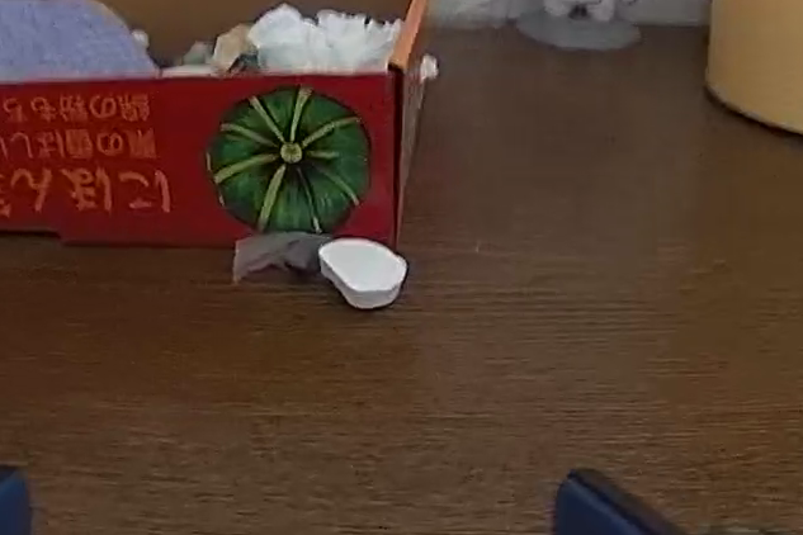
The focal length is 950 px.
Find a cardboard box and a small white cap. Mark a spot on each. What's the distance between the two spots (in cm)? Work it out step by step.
Cardboard box: pixel (161, 159), depth ≈ 33.8 cm
Small white cap: pixel (365, 273), depth ≈ 31.2 cm
Difference across the image ≈ 8.2 cm
Depth difference = 33.8 − 31.2 = 2.6 cm
Straight-line distance = √(difference across the image² + depth difference²) = √(8.2² + 2.6²) = 8.6 cm
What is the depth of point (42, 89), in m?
0.33
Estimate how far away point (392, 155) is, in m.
0.32
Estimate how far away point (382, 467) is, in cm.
24.4
